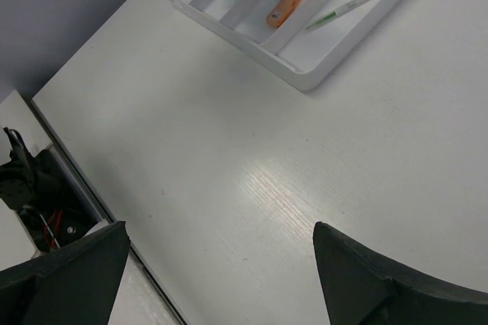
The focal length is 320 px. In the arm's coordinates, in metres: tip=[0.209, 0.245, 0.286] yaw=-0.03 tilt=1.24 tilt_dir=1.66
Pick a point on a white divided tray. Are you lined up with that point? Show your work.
White divided tray: at (299, 55)
Going straight down, the gripper lands at: (301, 277)
Gap right in the image ≈ 0.020 m
Gap up in the image ≈ 0.315 m
Image right, in the arm's axes = (cos(yaw), sin(yaw)) = (cos(-0.03), sin(-0.03)) = (1.000, -0.030)
Image up, in the arm's axes = (-sin(yaw), cos(yaw)) = (0.030, 1.000)
Move = gap right × image right + gap up × image up = 0.020 × (1.000, -0.030) + 0.315 × (0.030, 1.000) = (0.029, 0.314) m
Target = tip + move = (0.209, 0.245) + (0.029, 0.314) = (0.238, 0.559) m
Length of the move = √(0.029² + 0.314²) = 0.315 m
Lined up (within 0.02 m)? 0.315 ≥ 0.02, so no
